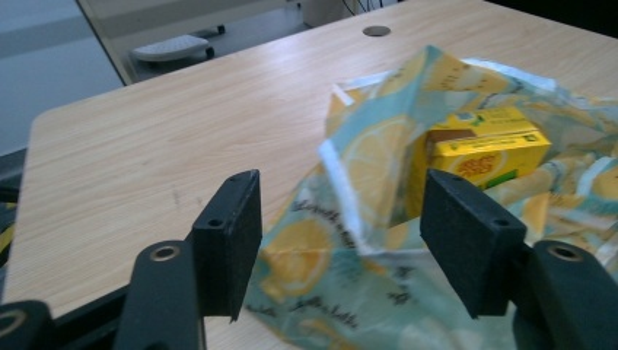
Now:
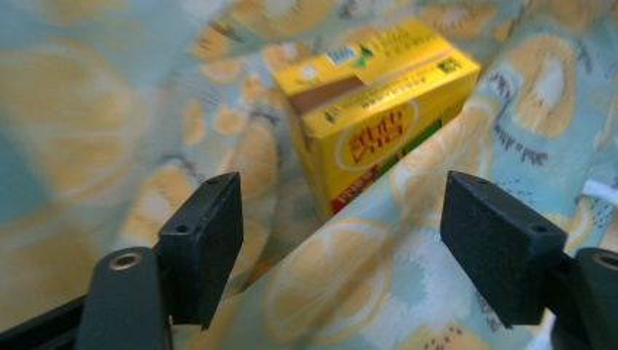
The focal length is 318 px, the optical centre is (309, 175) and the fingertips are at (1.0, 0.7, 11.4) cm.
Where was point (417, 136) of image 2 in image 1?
[499, 177]
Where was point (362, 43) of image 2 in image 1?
[478, 112]
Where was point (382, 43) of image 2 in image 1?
[491, 115]
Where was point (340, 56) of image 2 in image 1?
[463, 116]
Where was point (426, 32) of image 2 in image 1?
[520, 117]
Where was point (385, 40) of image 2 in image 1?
[493, 114]
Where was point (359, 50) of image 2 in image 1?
[475, 115]
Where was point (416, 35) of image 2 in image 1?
[513, 117]
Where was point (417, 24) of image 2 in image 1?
[516, 111]
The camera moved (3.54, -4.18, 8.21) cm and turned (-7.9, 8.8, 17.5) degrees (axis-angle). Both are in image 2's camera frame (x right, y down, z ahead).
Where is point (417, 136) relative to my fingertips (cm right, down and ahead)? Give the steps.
Same point in image 1: (499, 177)
Lens distortion: small
Without the rotation = (499, 177) rotated by (7.9, -8.8, -17.5) degrees = (427, 88)
Disparity in y = 88 - 136 = -48 px
Pixels from centre = 88 - 175 = -87 px
Depth = (focal length * move down - pixels from centre * move ahead) / disparity = (318 * (-4.18) - (-87) * 8.21) / (-48) = (-1329.24 - (-714.27)) / (-48) = -614.97 / (-48) = 12.8 cm
Right of the camera = (x - centre x) * depth / focal length = (417 - 309) * 12.8 / 318 = 4.3 cm
Down from the camera = (y - centre y) * depth / focal length = (136 - 175) * 12.8 / 318 = -1.6 cm
Offset = (right, down, depth) - fingertips = (4.3, -1.6, 12.8) - (1.0, 0.7, 11.4) = (3.3, -2.3, 1.4) cm
Between the fingers? no
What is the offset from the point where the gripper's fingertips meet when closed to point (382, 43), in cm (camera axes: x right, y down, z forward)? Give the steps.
Same point in image 1: (491, 115)
Lens distortion: small, but the shift is too small to rely on once the turn is undone
Depth: about 11.9 cm
Right of the camera = (x - centre x) * depth / focal length = (382 - 309) * 11.9 / 318 = 2.7 cm
Down from the camera = (y - centre y) * depth / focal length = (43 - 175) * 11.9 / 318 = -4.9 cm
Offset = (right, down, depth) - fingertips = (2.7, -4.9, 11.9) - (1.0, 0.7, 11.4) = (1.7, -5.6, 0.5) cm
Between the fingers? no
